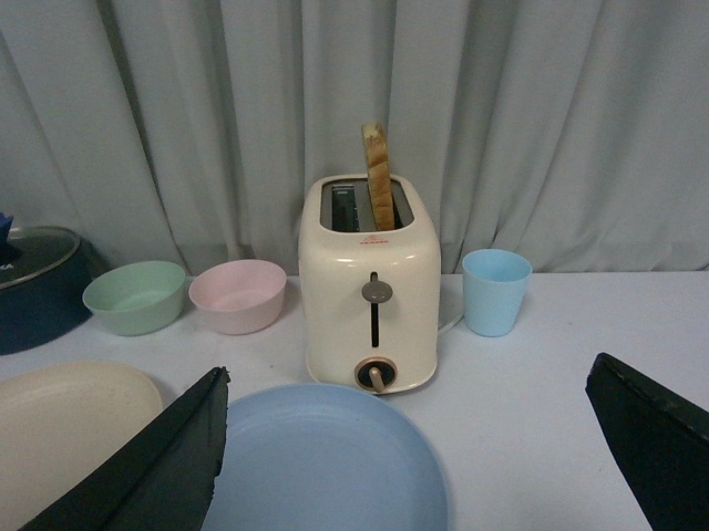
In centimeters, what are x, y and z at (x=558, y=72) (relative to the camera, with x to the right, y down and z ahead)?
(21.4, -20.9, 46.0)

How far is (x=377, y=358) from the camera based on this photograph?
0.40m

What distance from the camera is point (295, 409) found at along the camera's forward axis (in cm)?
40.9

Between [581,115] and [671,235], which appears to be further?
[671,235]

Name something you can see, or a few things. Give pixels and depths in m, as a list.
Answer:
- light blue plate (322,466): 0.366 m
- cream-beige plate (67,426): 0.406 m

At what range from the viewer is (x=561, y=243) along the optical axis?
23.47 inches

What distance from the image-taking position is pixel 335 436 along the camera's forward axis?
1.280ft

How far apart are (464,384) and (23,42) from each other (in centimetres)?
57.4

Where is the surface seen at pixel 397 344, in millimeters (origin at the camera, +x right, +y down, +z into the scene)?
(38, 66, 394)

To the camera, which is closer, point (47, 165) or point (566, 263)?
point (47, 165)

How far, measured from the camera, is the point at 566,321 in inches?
21.14

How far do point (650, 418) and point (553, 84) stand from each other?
0.48 meters

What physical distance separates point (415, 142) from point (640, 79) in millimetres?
254

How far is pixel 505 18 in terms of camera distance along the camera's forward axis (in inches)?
17.65

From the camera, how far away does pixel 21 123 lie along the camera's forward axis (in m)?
0.51

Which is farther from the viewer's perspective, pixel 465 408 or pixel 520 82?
pixel 520 82

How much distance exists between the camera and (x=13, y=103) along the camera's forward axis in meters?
0.50

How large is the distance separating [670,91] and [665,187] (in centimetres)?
12.2
